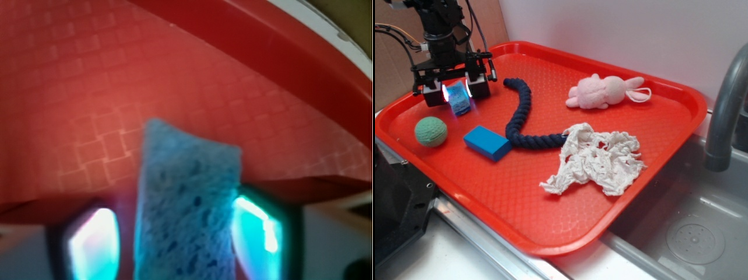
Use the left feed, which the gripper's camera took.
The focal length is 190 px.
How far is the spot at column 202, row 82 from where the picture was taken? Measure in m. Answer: 0.077 m, roughly.
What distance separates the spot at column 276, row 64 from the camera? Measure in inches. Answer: Estimated at 2.9 in.
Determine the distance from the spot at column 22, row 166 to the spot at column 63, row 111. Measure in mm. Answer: Around 25 mm, point to point.
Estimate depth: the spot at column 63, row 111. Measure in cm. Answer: Depth: 7.0 cm.
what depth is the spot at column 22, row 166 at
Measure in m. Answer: 0.066 m from the camera.
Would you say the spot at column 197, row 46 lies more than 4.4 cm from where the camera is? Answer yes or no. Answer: yes
